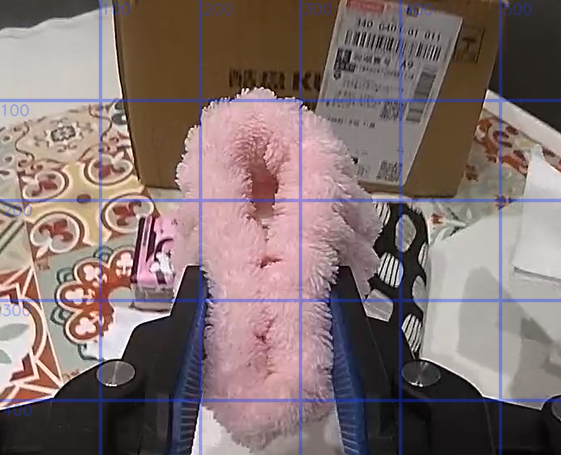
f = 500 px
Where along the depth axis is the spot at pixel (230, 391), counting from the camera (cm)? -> It's 10.3 centimeters away.
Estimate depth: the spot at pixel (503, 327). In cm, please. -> Close to 26.7 centimeters.
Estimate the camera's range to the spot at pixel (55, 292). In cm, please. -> It's roughly 27.0 centimeters from the lens.
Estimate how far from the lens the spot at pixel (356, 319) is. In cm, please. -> 9.7 centimeters from the camera.
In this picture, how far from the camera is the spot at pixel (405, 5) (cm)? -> About 25.1 centimeters.
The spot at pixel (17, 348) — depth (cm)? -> The camera is 23.9 centimeters from the spot at pixel (17, 348).
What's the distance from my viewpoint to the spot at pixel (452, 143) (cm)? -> Roughly 31.8 centimeters from the viewpoint.
